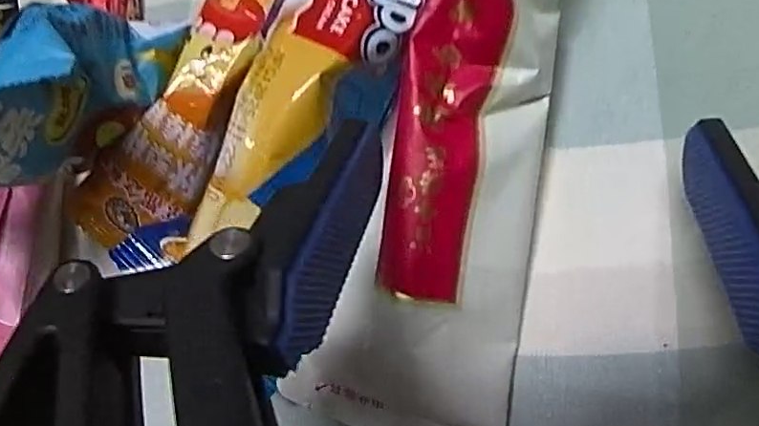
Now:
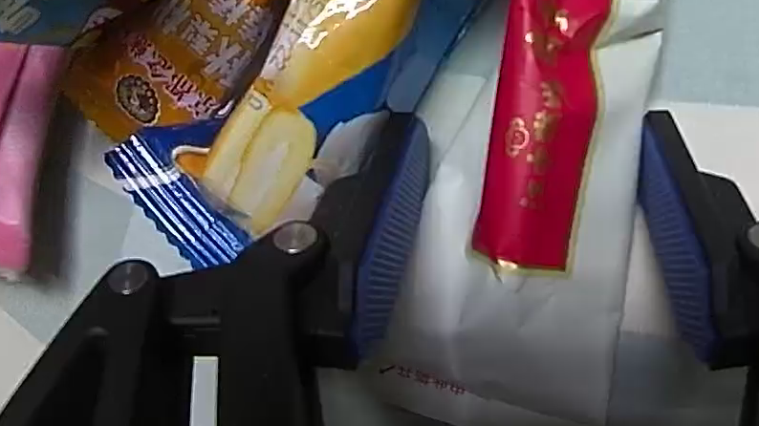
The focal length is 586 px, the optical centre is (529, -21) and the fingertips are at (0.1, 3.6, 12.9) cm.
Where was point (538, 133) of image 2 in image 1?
[423, 189]
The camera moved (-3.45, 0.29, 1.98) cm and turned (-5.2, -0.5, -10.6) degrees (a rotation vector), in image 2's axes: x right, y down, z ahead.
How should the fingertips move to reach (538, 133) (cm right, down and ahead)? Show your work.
In image 1: (423, 189)
Lens distortion: too large to triangulate
Depth by eye ≈ 9.8 cm
Right of the camera = (x - centre x) × depth / focal length = (538 - 529) × 9.8 / 586 = 0.2 cm
Down from the camera = (y - centre y) × depth / focal length = (133 - (-21)) × 9.8 / 586 = 2.6 cm
From the fingertips = (right, down, depth) - fingertips = (0.2, 2.6, 9.8) - (0.1, 3.6, 12.9) = (0.1, -1.0, -3.1) cm
Is that point where the fingertips would close? maybe
